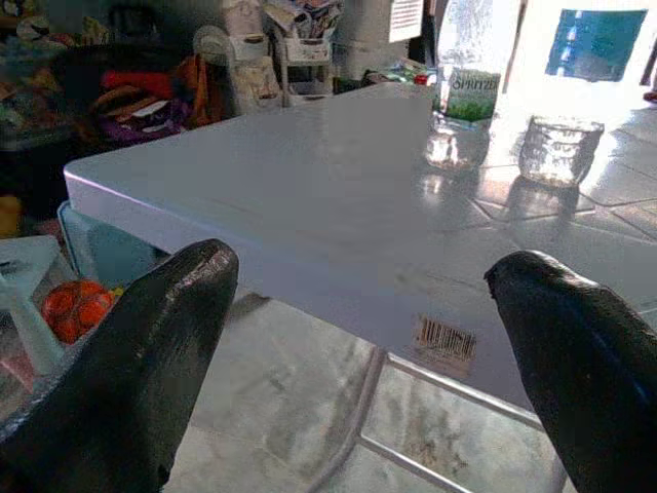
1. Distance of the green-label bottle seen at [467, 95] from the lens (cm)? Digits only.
35.9
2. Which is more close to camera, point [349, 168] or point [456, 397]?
point [349, 168]
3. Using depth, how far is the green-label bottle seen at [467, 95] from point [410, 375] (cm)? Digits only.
89.9
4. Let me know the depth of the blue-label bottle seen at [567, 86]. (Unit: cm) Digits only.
34.9
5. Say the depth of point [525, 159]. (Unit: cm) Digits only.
37.2
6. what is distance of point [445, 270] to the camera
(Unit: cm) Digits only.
21.5
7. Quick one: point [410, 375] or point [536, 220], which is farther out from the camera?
point [410, 375]
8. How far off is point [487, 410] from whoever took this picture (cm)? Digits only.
102.3
